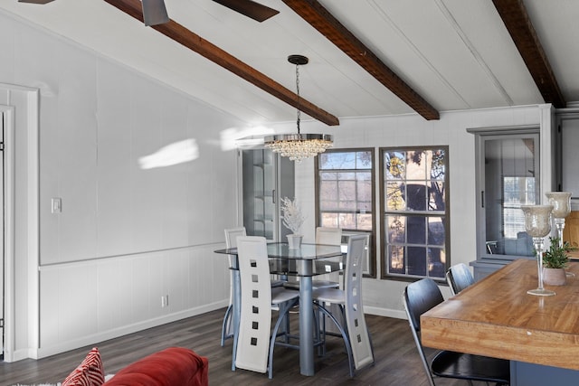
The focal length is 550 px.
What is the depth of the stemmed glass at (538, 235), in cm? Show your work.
Opposite edges: (537, 204), (539, 296)
Actual size: about 39.7 cm
Size in the image = sqrt((539 - 537)^2 + (296 - 204)^2) = 92 px
Depth = focal length * actual size / size in the image = 550 * 39.7 / 92 = 237.3 cm
